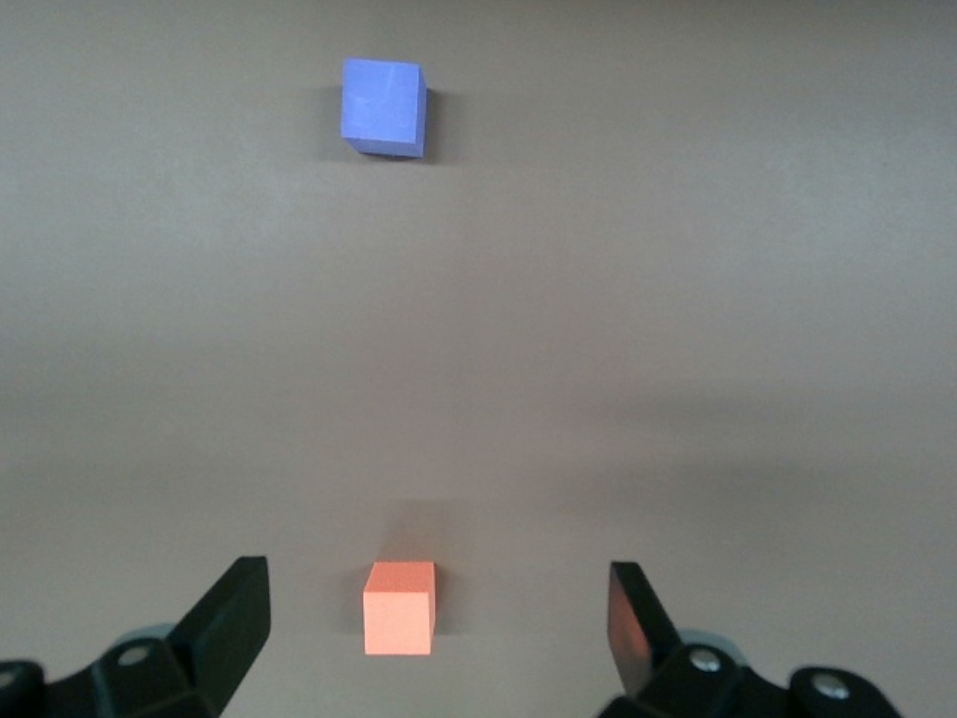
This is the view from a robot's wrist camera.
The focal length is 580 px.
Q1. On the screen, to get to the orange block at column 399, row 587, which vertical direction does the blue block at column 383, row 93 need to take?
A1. down

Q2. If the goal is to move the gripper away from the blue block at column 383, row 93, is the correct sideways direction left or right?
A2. right

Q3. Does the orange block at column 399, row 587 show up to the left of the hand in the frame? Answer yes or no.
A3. yes

